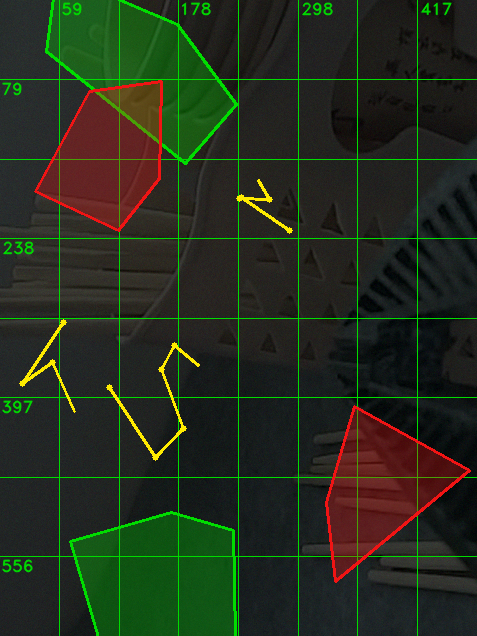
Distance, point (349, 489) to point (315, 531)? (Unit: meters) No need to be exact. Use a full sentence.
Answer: From point (349, 489) to point (315, 531) it is 0.04 meters.
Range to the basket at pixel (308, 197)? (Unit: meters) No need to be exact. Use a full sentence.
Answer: From the viewpoint of this photo, the basket at pixel (308, 197) is 0.20 meters away.
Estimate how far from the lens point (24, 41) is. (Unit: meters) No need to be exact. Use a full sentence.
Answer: The distance from the camera to point (24, 41) is 0.41 meters.
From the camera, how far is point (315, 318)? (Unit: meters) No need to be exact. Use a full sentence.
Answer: From the lens, point (315, 318) is about 0.23 meters away.
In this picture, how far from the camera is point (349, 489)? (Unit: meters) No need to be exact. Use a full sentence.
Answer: The z-distance from the camera to point (349, 489) is 0.36 meters.
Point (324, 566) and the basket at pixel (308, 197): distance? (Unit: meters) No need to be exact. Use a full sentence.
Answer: The 3D distance between point (324, 566) and the basket at pixel (308, 197) comes to 0.23 meters.
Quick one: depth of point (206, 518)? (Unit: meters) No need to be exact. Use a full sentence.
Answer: The camera's distance to point (206, 518) comes out to 0.48 meters.
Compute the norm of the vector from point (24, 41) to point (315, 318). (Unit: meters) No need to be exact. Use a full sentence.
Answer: Point (315, 318) lies at a distance from point (24, 41) of about 0.29 meters.
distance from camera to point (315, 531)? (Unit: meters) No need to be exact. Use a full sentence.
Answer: The camera sees point (315, 531) at a depth of 0.37 meters.
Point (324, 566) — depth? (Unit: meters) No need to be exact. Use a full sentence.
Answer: Measured from the camera, point (324, 566) is 0.36 meters away.
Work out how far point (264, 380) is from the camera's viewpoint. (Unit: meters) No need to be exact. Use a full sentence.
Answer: The picture puts point (264, 380) at a depth of 0.45 meters.
